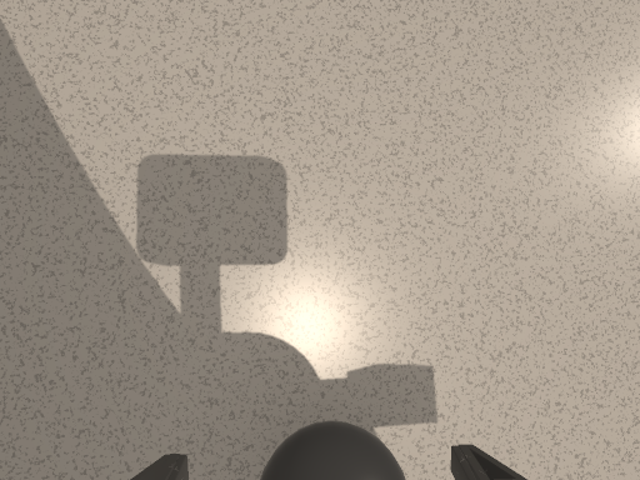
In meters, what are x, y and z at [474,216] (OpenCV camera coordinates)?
(0.070, -0.011, 0.189)

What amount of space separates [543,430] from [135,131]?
0.219m

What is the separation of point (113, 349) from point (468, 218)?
16.1 centimetres

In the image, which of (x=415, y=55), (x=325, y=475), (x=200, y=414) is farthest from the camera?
(x=415, y=55)

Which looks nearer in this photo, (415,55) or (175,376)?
(175,376)

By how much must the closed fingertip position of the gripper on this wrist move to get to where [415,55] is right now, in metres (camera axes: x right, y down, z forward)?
(0.044, -0.145, 0.080)

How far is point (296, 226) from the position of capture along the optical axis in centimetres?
17.8

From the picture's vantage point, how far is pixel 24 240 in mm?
165

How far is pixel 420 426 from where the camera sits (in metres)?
0.178

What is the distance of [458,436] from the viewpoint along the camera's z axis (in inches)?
7.06

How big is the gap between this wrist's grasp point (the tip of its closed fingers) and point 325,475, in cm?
2.0

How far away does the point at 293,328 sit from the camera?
0.175 m

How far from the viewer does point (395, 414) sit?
0.177 meters

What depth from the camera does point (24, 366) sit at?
0.161 metres

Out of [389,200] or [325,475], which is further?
[389,200]

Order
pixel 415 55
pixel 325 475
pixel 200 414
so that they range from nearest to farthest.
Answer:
pixel 325 475 → pixel 200 414 → pixel 415 55

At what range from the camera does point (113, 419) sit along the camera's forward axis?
0.536 feet

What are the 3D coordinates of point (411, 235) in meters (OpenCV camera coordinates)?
(0.041, -0.002, 0.184)

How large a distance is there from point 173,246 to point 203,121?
0.180 feet

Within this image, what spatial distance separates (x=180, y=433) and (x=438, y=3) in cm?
22.1

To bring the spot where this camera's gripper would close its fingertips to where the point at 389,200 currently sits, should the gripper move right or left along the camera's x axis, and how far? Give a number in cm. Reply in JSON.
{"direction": "right", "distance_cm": 3.1}

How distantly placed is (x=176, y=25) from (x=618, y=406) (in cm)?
26.1

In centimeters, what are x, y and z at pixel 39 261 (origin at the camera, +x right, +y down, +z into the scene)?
(-11.2, 0.9, 16.5)

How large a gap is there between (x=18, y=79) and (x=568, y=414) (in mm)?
276

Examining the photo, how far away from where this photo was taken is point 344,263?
0.180 meters
